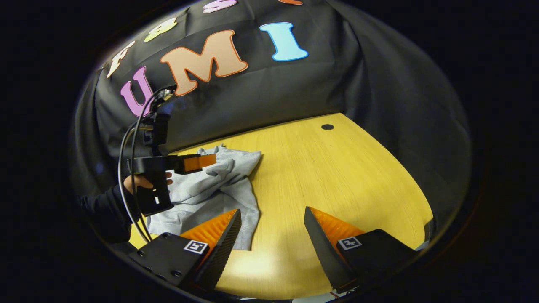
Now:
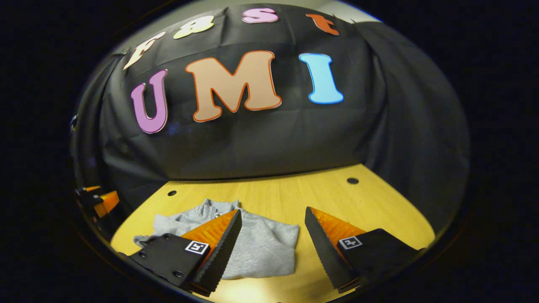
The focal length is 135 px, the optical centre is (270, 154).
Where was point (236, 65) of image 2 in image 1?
[202, 47]
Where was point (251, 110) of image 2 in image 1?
[222, 77]
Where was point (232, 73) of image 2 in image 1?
[200, 53]
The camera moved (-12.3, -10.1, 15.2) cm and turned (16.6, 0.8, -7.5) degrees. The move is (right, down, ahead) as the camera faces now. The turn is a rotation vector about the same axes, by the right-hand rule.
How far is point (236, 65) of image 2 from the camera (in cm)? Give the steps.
In image 1: (202, 47)
Lens distortion: too large to triangulate
Depth by eye ≈ 36.6 cm
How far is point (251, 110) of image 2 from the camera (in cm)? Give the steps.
In image 1: (222, 77)
Lens distortion: too large to triangulate
Depth by eye ≈ 43.6 cm
